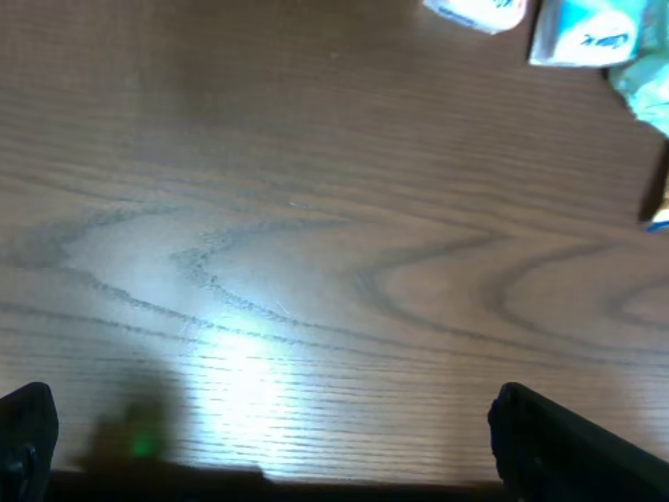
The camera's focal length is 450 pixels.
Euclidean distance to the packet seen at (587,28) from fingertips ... 28.0 centimeters.
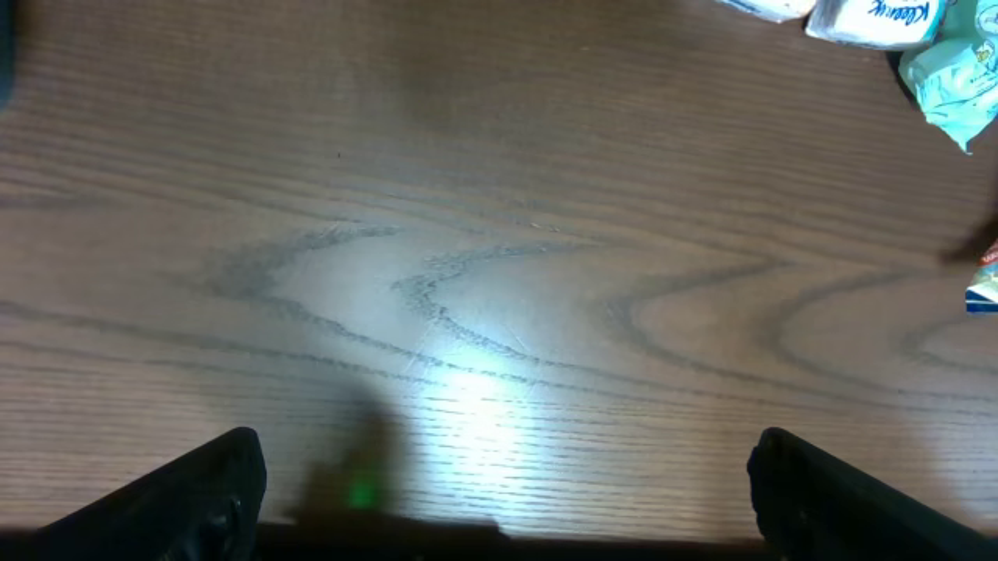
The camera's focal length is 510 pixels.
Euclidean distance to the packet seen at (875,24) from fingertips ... 26.4 centimeters.
